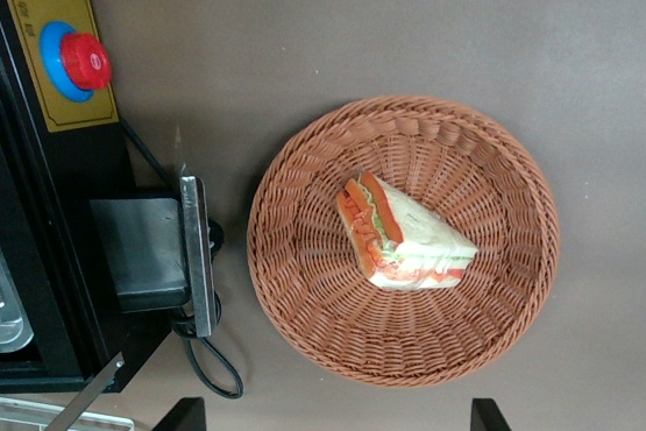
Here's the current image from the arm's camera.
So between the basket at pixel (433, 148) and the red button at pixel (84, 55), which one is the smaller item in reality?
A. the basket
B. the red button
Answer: B
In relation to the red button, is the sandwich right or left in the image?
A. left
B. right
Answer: B
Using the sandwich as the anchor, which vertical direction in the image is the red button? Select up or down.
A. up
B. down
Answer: A
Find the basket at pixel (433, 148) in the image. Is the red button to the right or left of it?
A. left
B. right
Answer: A
